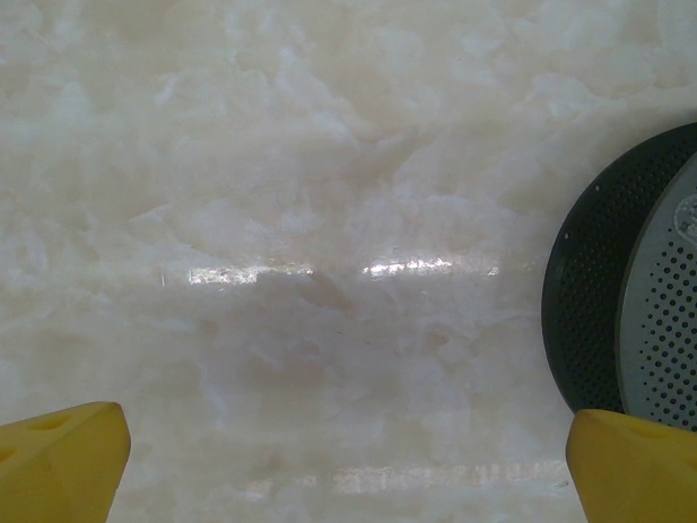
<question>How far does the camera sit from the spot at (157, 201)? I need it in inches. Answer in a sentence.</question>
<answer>From the lens, the spot at (157, 201) is about 9.1 inches away.</answer>
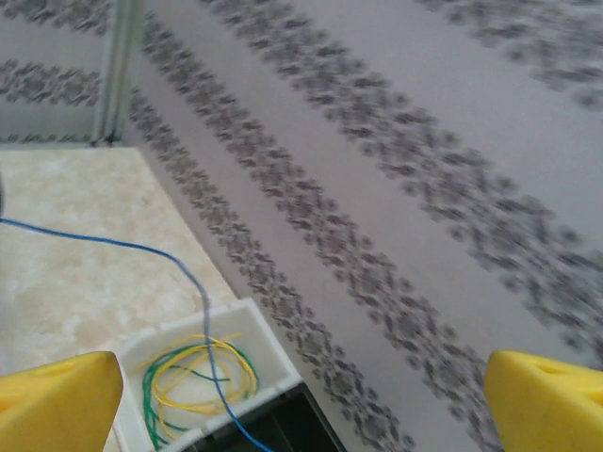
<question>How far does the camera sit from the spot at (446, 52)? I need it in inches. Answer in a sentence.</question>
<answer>From the lens, the spot at (446, 52) is about 12.2 inches away.</answer>
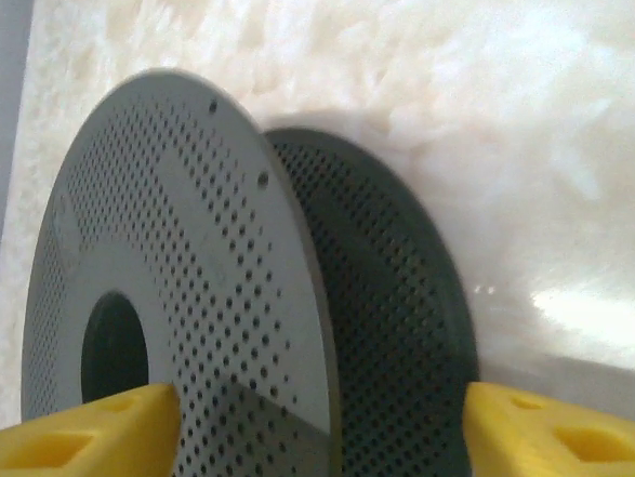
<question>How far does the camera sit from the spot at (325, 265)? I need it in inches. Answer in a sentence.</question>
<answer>From the lens, the spot at (325, 265) is about 6.4 inches away.</answer>
